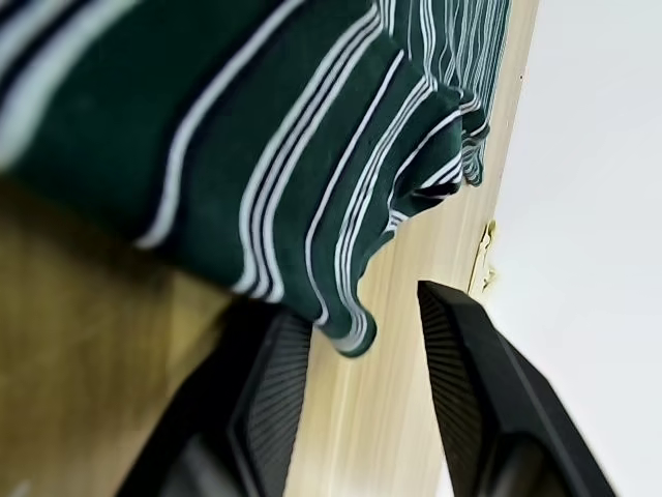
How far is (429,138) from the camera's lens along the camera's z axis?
12.3 centimetres

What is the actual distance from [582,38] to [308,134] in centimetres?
73.4

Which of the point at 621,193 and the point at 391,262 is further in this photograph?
the point at 621,193

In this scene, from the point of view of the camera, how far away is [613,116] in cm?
52.7

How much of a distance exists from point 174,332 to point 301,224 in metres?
0.04

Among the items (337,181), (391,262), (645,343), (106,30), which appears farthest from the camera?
(645,343)

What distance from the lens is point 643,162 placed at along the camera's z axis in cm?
51.3

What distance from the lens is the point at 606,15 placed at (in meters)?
0.52

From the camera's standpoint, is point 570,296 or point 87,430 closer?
point 87,430

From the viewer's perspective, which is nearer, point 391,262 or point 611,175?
point 391,262

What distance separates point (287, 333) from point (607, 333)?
2.260 feet

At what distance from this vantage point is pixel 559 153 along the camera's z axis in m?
0.57

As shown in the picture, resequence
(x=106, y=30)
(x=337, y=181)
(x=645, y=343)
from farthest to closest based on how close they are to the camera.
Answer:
(x=645, y=343)
(x=337, y=181)
(x=106, y=30)

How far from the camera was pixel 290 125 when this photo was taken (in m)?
0.07

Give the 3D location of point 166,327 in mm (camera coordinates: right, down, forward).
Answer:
(-36, 13, 67)

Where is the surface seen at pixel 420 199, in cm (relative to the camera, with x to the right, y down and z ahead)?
(3.8, -3.0, 13.9)

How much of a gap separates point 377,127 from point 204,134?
5.5cm

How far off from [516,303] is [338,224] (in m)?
0.63

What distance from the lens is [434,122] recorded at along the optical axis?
12.1cm

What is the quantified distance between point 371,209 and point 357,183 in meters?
0.01

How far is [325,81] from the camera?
76mm

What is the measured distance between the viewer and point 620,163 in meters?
0.53

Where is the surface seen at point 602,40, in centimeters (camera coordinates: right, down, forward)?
(46.0, -38.6, 52.4)
